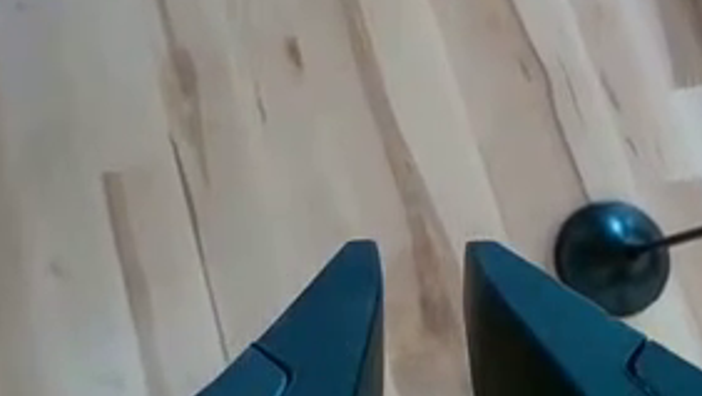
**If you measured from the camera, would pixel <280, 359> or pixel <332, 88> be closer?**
pixel <280, 359>

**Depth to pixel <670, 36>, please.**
51.6 cm

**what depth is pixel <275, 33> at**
49.5 cm

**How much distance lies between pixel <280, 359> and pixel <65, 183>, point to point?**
42.4 cm

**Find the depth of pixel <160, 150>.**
47.5 cm

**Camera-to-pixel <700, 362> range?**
47.5 cm

